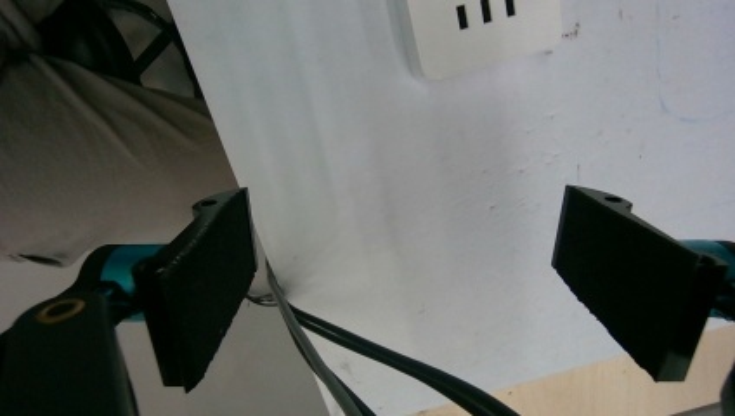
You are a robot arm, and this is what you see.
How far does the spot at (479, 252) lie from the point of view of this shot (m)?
0.288 m.
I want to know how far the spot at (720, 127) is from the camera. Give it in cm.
27.5 cm.
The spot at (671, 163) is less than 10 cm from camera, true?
No.
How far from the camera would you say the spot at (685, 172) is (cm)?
28.4 cm.
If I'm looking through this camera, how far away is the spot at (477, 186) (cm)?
27.2 cm.
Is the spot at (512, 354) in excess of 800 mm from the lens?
No.
